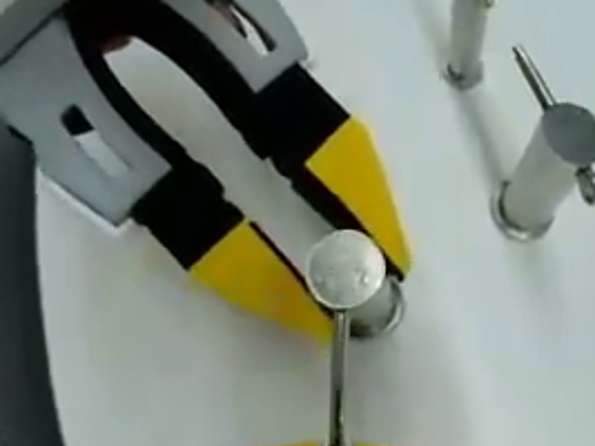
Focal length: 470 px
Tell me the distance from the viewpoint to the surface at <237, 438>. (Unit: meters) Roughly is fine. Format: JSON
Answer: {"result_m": 0.16}
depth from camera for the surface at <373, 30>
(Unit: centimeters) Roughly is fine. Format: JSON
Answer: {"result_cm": 21}
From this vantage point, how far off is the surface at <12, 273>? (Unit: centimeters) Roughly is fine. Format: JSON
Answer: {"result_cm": 23}
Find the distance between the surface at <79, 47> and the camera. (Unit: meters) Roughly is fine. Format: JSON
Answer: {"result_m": 0.11}
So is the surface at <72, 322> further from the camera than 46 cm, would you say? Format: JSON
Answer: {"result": false}
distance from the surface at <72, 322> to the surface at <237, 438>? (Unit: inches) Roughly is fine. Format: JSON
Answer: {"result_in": 4}
